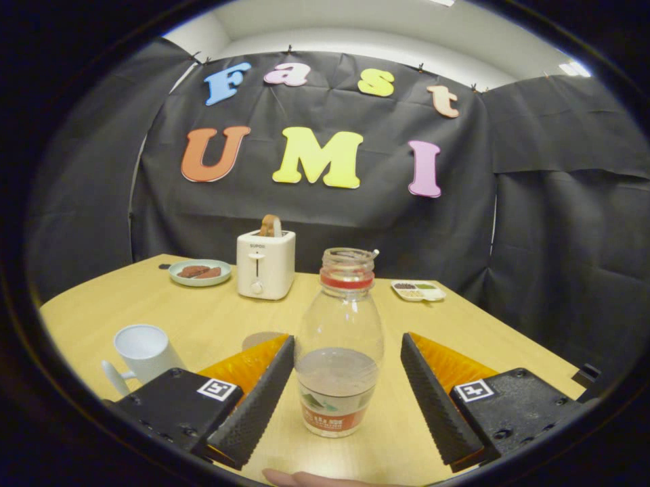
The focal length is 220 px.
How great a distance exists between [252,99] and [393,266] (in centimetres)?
112.5

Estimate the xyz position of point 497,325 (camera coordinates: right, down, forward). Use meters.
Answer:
(0.415, 0.230, 0.385)

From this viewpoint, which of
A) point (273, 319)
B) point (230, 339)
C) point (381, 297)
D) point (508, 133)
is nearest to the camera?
point (230, 339)

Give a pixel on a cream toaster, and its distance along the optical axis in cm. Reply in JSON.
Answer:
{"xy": [266, 264], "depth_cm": 50.2}

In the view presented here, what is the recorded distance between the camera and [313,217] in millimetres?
835

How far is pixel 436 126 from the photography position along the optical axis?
2.735 feet

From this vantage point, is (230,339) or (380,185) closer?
(230,339)

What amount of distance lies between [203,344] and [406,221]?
2.710 feet

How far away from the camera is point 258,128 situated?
82.6 centimetres

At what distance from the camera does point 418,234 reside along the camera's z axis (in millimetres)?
858

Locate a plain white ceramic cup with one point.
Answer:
[145,352]

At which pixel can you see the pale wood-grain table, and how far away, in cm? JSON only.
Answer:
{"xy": [194, 318], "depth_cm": 37.2}

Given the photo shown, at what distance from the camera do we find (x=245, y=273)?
0.506 metres

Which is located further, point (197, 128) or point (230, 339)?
point (197, 128)

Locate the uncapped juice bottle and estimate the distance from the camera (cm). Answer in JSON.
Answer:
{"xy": [340, 345], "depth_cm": 10.9}

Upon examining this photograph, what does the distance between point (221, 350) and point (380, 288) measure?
50.2 centimetres

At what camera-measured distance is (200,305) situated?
17.03 inches

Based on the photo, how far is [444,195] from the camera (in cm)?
85.0

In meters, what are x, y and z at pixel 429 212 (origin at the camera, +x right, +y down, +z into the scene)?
(0.435, -0.153, 0.853)

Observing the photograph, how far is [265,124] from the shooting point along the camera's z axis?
82.7cm

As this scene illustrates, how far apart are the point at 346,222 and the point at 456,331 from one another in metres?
0.581
